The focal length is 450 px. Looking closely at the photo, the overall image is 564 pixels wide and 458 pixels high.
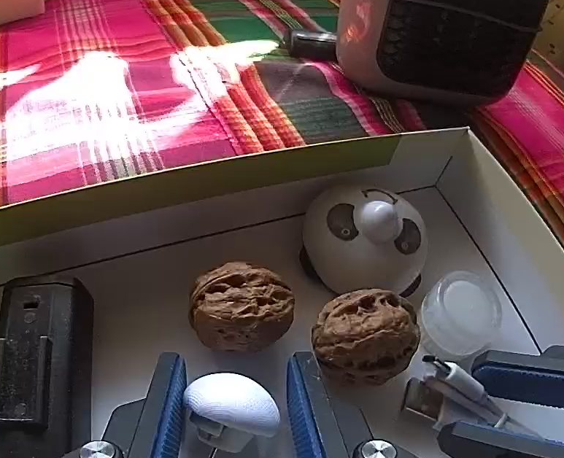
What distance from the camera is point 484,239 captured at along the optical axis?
17.4 centimetres

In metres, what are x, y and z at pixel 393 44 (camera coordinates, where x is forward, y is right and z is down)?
(0.203, 0.056, -0.090)

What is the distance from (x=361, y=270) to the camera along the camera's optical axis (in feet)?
0.47

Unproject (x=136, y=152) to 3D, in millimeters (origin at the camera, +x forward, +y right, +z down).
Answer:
(176, -59, -32)

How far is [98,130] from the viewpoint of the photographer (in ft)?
0.59

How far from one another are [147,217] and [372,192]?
75 millimetres

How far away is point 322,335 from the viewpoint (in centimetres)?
12.1

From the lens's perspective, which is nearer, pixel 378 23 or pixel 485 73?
pixel 378 23

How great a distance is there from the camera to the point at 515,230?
0.519 feet

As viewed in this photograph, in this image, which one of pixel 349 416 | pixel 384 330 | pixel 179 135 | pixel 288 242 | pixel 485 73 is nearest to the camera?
pixel 349 416

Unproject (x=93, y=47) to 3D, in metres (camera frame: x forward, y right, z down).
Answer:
(0.221, -0.103, -0.103)

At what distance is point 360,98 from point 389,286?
12.2 centimetres

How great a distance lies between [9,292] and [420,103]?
22.1 centimetres

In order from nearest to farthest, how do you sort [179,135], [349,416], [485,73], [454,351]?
1. [349,416]
2. [454,351]
3. [179,135]
4. [485,73]

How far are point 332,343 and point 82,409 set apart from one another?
6.9 cm

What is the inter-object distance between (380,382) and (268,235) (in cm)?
6.5

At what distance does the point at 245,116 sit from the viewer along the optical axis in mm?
205

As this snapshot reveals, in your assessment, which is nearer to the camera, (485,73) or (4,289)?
(4,289)

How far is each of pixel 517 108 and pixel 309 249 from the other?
0.22 meters

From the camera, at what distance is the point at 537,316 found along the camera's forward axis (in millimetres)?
154

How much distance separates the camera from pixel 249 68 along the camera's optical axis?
0.23m

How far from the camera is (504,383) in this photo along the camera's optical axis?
0.396 feet

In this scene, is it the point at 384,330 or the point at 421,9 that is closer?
the point at 384,330
